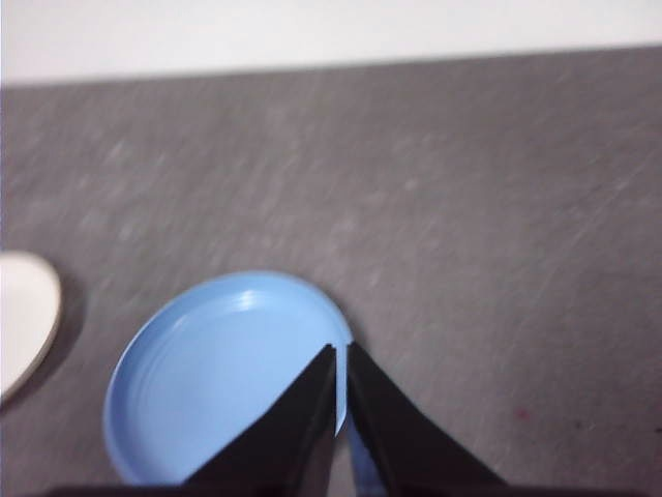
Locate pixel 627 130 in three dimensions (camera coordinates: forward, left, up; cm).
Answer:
(52.4, -32.2, 13.0)

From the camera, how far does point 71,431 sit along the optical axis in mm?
384

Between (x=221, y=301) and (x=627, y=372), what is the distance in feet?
1.105

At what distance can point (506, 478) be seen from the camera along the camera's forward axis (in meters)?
0.317

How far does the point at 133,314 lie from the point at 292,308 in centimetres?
16.2

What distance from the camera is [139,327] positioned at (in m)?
0.444

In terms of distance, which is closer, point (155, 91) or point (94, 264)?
point (94, 264)

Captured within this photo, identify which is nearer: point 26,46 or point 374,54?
point 374,54

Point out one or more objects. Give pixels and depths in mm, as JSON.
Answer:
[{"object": "white plate", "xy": [23, 319], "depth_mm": 451}, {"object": "blue plate", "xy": [222, 373], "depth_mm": 390}]

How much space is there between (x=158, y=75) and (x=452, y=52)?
0.470 m

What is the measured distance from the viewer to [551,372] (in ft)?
1.180

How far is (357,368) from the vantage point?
0.105 m

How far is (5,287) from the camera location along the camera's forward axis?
0.487 metres

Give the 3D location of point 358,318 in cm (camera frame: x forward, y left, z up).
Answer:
(41.5, -1.7, -6.4)

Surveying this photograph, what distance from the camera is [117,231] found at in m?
0.536

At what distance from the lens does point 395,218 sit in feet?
1.599

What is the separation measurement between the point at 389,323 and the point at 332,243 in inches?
4.38

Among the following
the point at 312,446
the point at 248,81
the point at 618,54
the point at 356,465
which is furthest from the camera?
the point at 248,81
